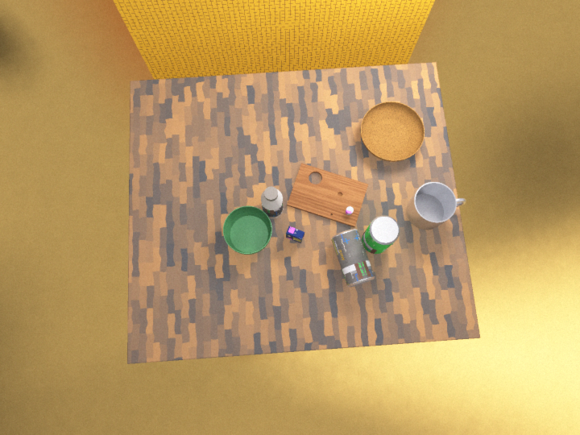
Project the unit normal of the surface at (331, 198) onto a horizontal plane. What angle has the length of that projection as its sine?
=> 0°
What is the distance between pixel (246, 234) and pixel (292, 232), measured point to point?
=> 121 millimetres
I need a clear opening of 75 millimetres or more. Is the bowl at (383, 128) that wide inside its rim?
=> yep
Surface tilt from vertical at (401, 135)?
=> 90°
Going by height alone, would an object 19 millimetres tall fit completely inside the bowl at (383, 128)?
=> yep
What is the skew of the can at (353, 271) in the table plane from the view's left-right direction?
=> 72°
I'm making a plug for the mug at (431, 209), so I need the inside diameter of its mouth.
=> 91 millimetres
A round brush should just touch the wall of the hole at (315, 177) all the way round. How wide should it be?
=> 33 millimetres
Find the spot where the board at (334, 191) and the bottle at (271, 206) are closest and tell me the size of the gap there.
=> 11 millimetres
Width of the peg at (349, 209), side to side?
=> 17 millimetres
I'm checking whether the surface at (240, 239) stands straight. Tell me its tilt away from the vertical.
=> 90°
